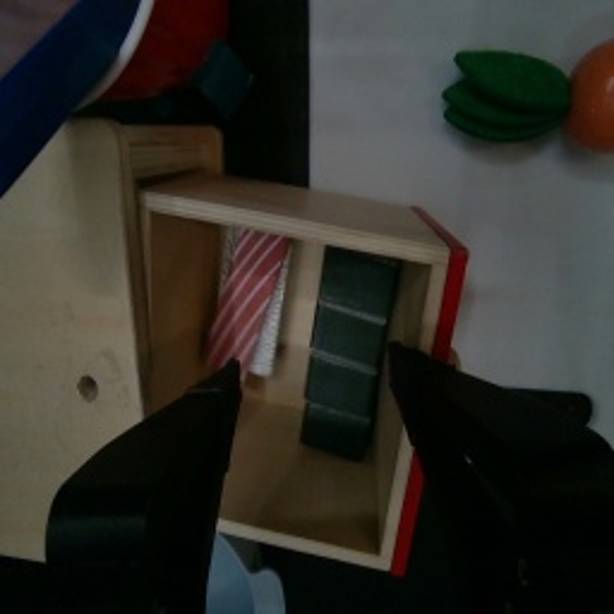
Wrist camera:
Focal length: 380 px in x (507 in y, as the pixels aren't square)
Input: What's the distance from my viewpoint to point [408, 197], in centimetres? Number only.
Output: 21.1
